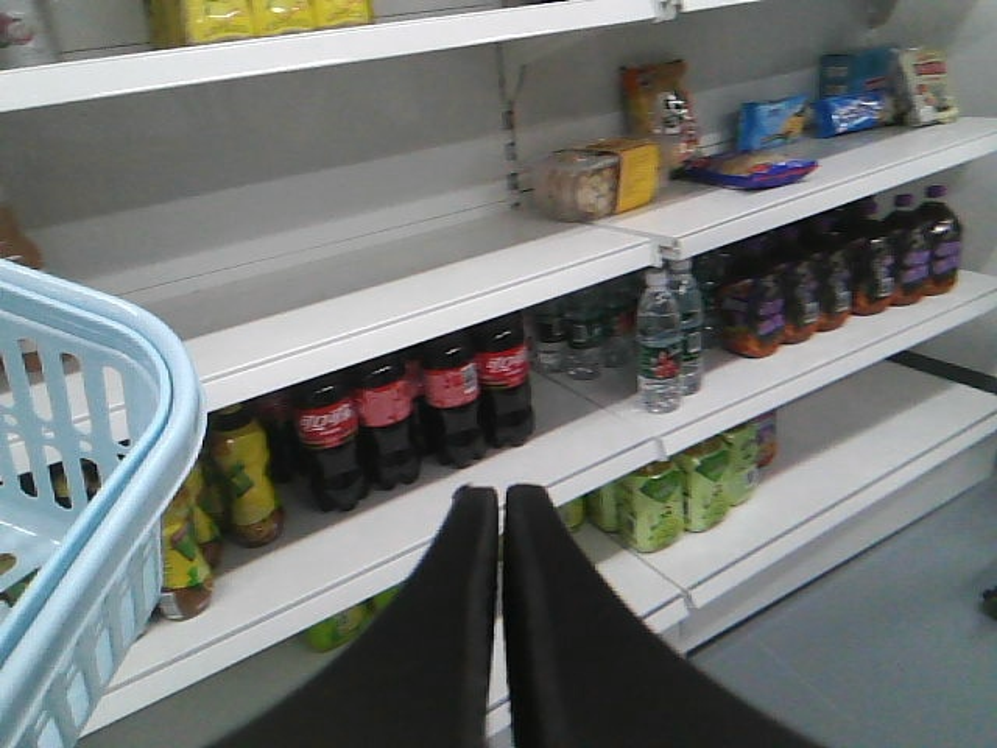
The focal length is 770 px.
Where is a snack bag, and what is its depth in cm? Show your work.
Pixel: (656, 94)
Endpoints: (651, 64), (671, 169)
Apparent size = √((671 − 651)² + (169 − 64)²) = 107 px
Real size ≈ 17.8 cm
Depth = focal length × real size / apparent size = 770 × 17.8 / 107 = 128.1 cm
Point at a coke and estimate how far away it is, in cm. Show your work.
Pixel: (500, 338)
Endpoints: (480, 382), (528, 377)
Apparent size = √((528 − 480)² + (382 − 377)²) = 48 px
Real size ≈ 6.7 cm
Depth = focal length × real size / apparent size = 770 × 6.7 / 48 = 107.5 cm
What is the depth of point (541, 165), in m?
1.16
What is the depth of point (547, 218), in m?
1.18
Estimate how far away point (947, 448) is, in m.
1.47
